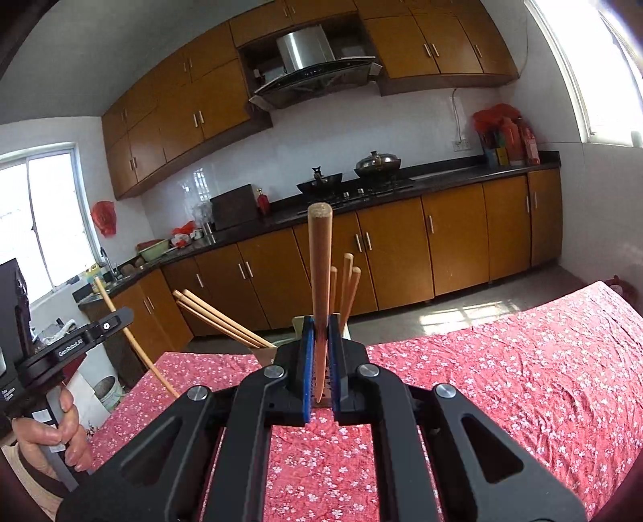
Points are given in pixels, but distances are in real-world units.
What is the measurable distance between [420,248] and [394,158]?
593mm

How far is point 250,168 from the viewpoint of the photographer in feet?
6.261

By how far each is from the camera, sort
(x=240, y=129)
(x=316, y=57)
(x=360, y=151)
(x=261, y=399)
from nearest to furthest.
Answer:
1. (x=261, y=399)
2. (x=316, y=57)
3. (x=240, y=129)
4. (x=360, y=151)

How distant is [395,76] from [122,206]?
2628 millimetres

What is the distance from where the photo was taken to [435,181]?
4.533 feet

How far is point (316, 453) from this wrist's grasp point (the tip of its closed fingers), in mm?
270

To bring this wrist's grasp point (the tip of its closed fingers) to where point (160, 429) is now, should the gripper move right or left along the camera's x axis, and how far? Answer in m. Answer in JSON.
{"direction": "left", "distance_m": 0.048}

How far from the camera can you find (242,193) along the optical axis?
6.358 ft

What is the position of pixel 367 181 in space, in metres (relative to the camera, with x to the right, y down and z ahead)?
(0.306, -0.522, 1.552)

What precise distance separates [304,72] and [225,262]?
1.341 meters

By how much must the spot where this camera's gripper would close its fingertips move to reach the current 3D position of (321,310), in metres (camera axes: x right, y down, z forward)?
(-0.001, -0.015, -0.022)

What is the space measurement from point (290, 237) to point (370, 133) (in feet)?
3.403

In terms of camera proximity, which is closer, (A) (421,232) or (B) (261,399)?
(B) (261,399)

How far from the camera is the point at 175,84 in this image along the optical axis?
1342 mm

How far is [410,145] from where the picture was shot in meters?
1.690

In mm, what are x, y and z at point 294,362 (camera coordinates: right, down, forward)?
(-10, 38, 88)

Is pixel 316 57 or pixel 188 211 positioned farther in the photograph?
pixel 188 211

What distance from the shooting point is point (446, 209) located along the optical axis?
4.223 ft

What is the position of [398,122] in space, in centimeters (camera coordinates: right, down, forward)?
(59.7, -107.2, 164.0)

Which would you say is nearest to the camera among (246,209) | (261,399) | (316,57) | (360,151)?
(261,399)

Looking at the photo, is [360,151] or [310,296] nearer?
[310,296]

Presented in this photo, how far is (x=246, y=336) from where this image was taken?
0.292 metres

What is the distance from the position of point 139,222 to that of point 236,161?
4.223 ft

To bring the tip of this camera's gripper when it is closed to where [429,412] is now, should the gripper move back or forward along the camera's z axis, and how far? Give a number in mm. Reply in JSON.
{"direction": "back", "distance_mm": 66}

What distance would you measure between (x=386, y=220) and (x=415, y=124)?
949 mm

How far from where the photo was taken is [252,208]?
1.958m

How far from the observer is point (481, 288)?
1.488m
